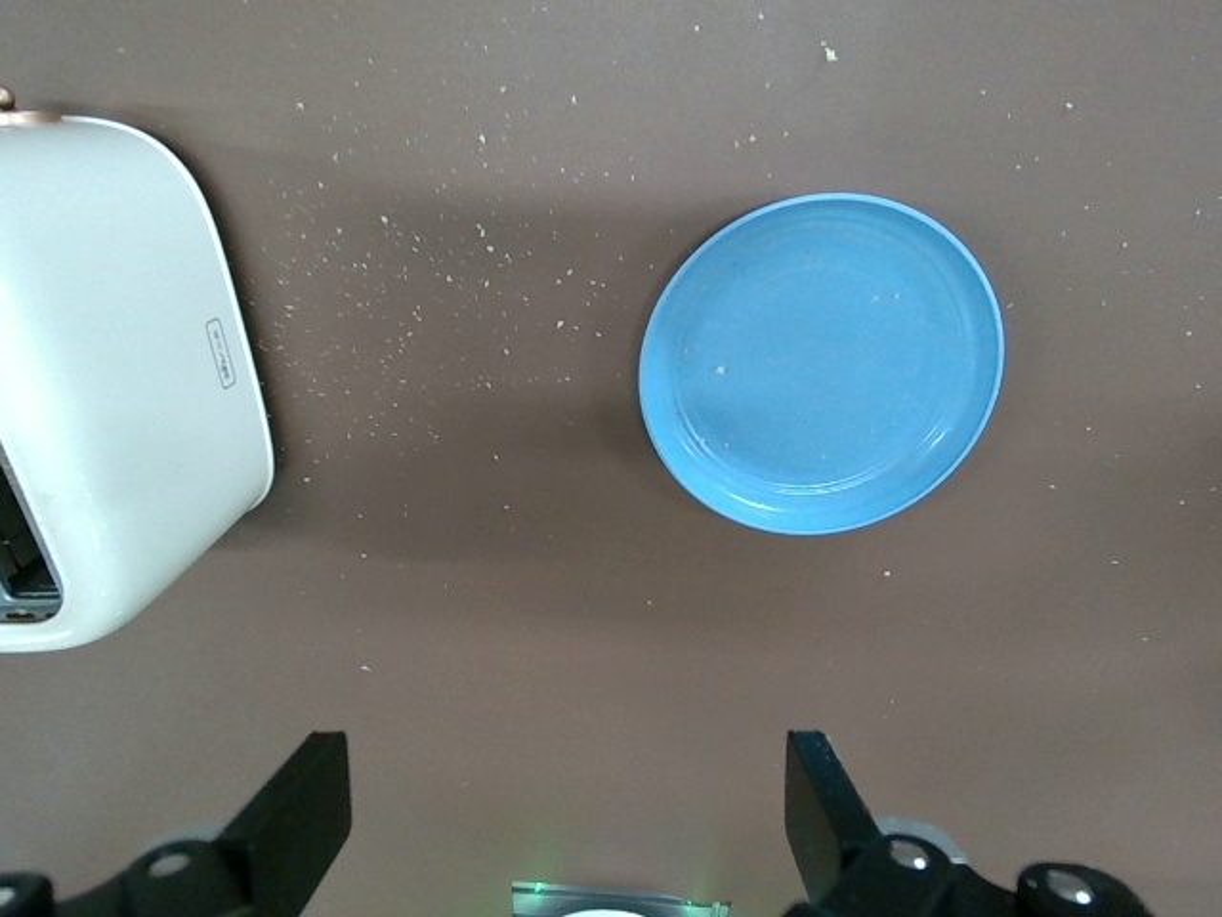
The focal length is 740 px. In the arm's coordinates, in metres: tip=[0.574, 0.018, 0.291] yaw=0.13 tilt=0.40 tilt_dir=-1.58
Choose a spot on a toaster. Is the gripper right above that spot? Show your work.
Toaster: at (117, 384)
Spot straight below the gripper: (627, 333)
Gap right in the picture ≈ -0.218 m
Gap up in the picture ≈ 0.017 m, after correcting for the viewing angle (in raw pixels, the point is below the landing spot)
Picture right, in the arm's axes = (cos(yaw), sin(yaw)) = (cos(0.13), sin(0.13)) = (0.992, 0.130)
Picture up, in the arm's axes = (-sin(yaw), cos(yaw)) = (-0.130, 0.992)
Move = gap right · picture right + gap up · picture up = -0.218 · (0.992, 0.130) + 0.017 · (-0.130, 0.992) = (-0.218, -0.011) m
Goal = tip + move = (0.574, 0.018) + (-0.218, -0.011) = (0.356, 0.007) m
Length of the move = √((-0.218)² + (-0.011)²) = 0.218 m
Lined up (within 0.02 m)? 0.218 ≥ 0.02, so no
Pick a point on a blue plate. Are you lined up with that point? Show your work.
Blue plate: at (821, 363)
Spot straight below the gripper: (627, 333)
Gap right in the picture ≈ 0.112 m
Gap up in the picture ≈ -0.017 m
Picture right, in the arm's axes = (cos(yaw), sin(yaw)) = (cos(0.13), sin(0.13)) = (0.992, 0.130)
Picture up, in the arm's axes = (-sin(yaw), cos(yaw)) = (-0.130, 0.992)
Move = gap right · picture right + gap up · picture up = 0.112 · (0.992, 0.130) + (-0.017) · (-0.130, 0.992) = (0.113, -0.002) m
Goal = tip + move = (0.574, 0.018) + (0.113, -0.002) = (0.687, 0.016) m
Length of the move = √(0.113² + (-0.002)²) = 0.113 m
Lined up (within 0.02 m)? 0.113 ≥ 0.02, so no
